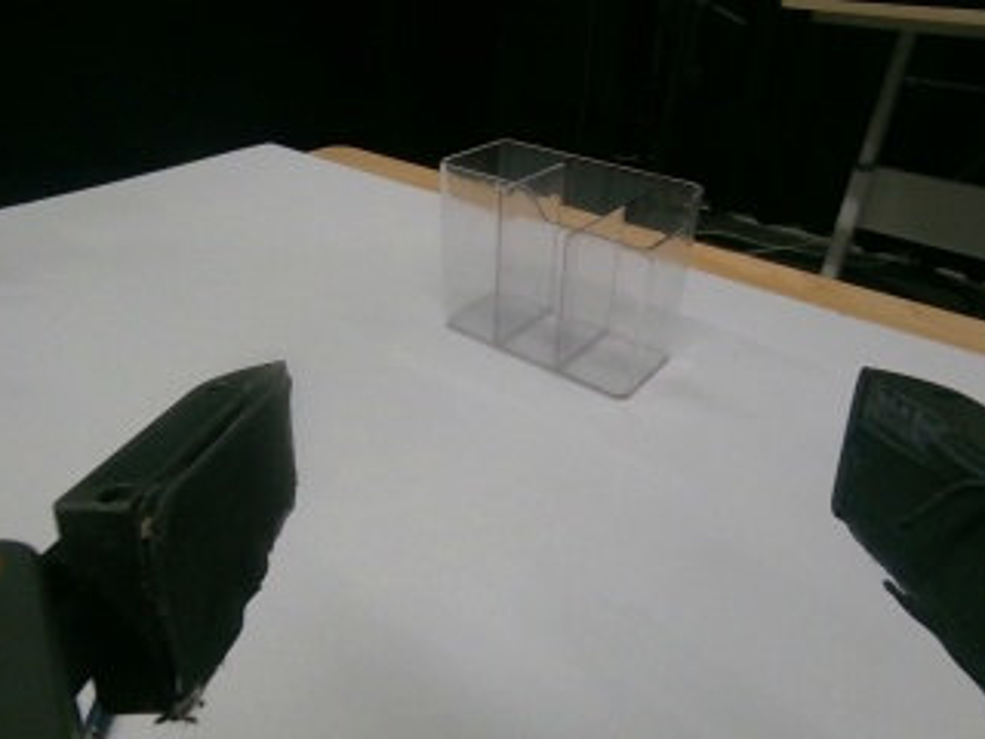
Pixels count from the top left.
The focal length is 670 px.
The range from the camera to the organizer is 34.5 cm.
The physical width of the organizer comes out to 13.1 cm.
